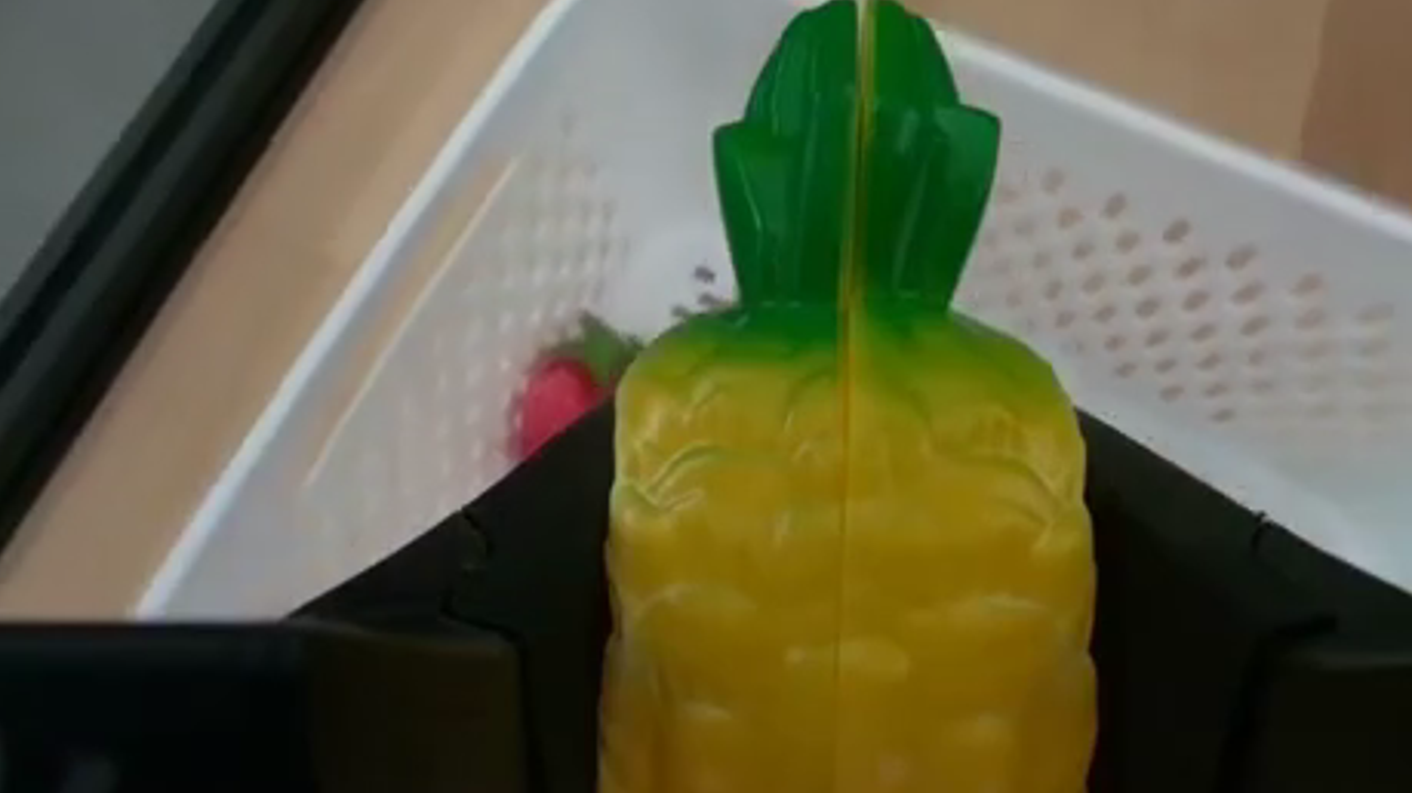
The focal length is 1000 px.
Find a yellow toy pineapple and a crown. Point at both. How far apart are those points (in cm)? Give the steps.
Yellow toy pineapple: pixel (847, 530), depth ≈ 6.5 cm
Crown: pixel (859, 161), depth ≈ 7.7 cm
Difference across the image ≈ 2.5 cm
Depth difference = 7.7 - 6.5 = 1.2 cm
Total distance = √(difference across the image² + depth difference²) = √(2.5² + 1.2²) = 2.8 cm
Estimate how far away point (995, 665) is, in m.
0.064
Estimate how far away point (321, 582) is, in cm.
14.8
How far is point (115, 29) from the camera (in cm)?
115.7
